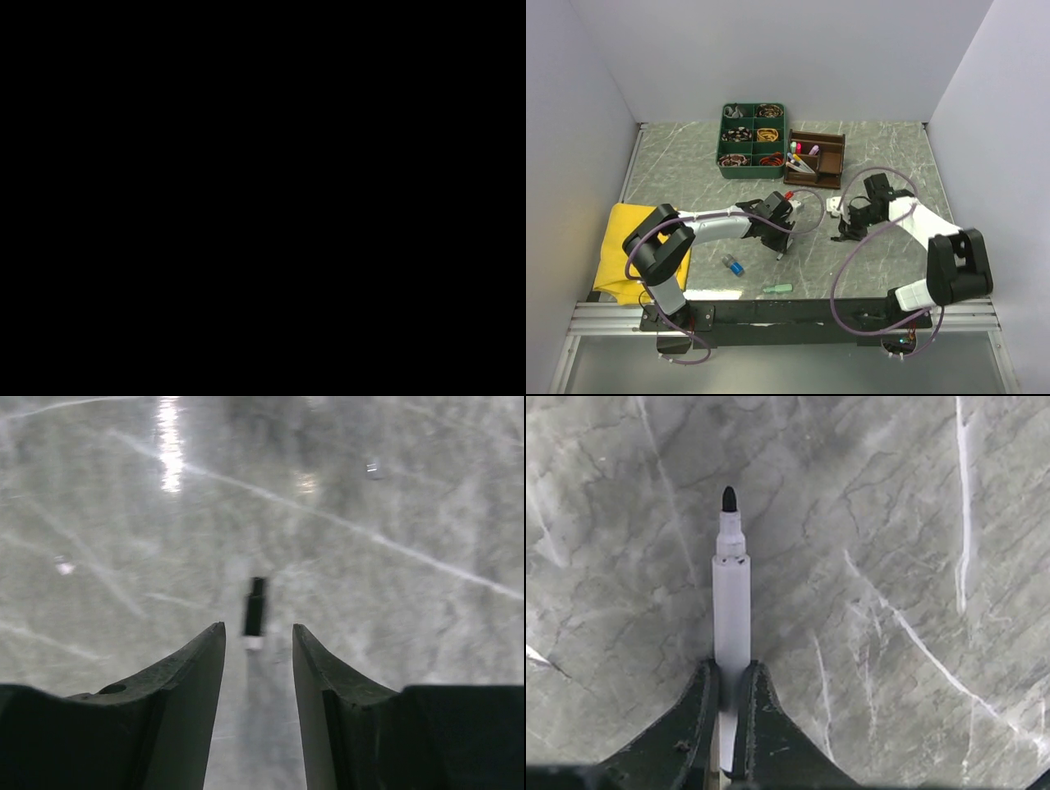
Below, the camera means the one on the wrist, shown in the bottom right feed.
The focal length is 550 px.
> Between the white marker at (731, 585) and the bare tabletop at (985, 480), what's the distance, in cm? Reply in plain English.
The distance from the white marker at (731, 585) to the bare tabletop at (985, 480) is 8.0 centimetres.
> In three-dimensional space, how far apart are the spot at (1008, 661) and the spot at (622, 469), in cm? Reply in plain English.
The distance separating the spot at (1008, 661) and the spot at (622, 469) is roughly 14.4 centimetres.
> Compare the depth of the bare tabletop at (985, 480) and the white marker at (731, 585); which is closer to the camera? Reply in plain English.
Between the bare tabletop at (985, 480) and the white marker at (731, 585), the lens is nearest to the white marker.
